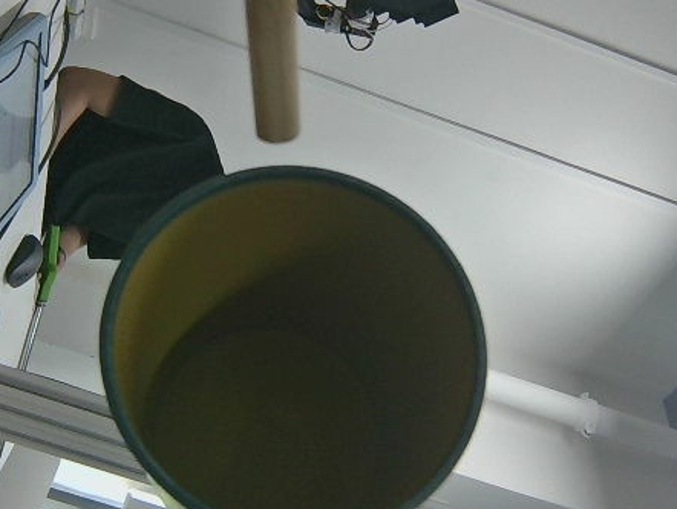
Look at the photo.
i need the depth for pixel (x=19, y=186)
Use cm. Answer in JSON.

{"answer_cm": 104.3}

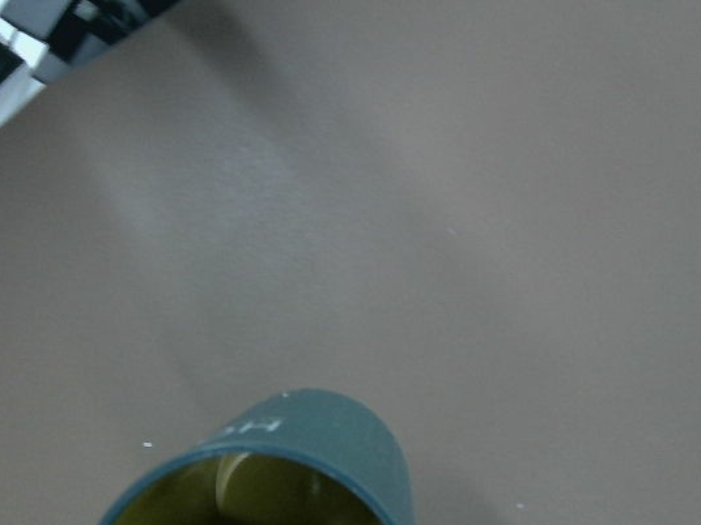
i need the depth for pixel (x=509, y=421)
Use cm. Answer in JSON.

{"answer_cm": 33.8}

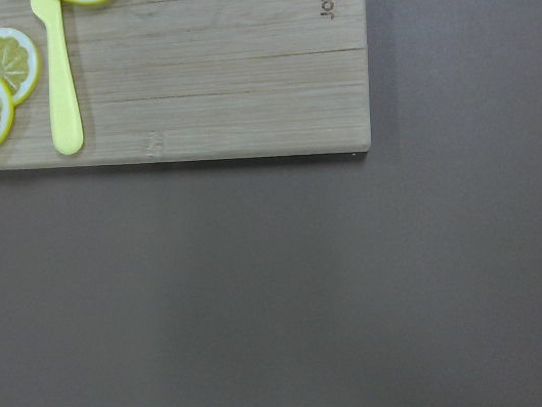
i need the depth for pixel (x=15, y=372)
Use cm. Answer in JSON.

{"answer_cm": 35.0}

